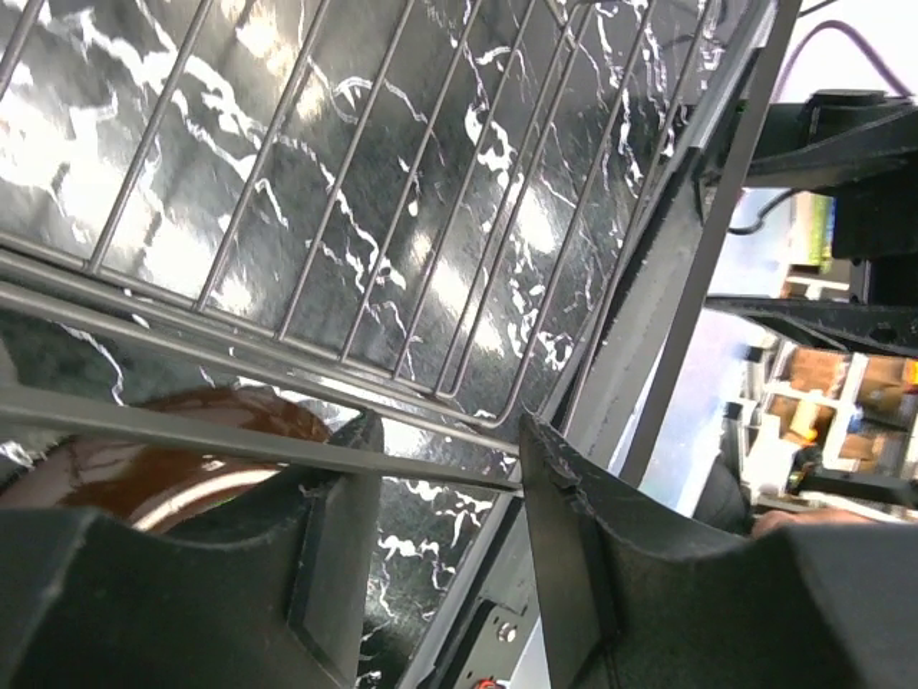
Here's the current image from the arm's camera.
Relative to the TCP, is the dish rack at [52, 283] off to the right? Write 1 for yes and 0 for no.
0

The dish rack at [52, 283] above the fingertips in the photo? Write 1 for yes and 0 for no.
1

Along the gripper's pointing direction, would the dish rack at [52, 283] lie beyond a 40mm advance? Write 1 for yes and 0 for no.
0

